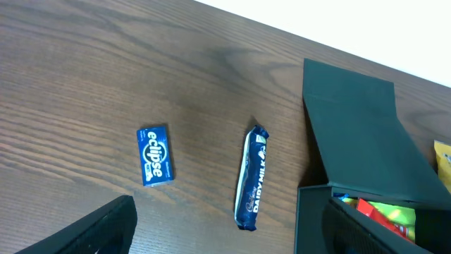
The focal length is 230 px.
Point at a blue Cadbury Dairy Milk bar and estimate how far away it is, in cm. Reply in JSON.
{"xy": [246, 201], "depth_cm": 31.3}
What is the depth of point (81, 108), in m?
0.326
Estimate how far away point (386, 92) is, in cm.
45.6
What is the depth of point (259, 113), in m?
0.383
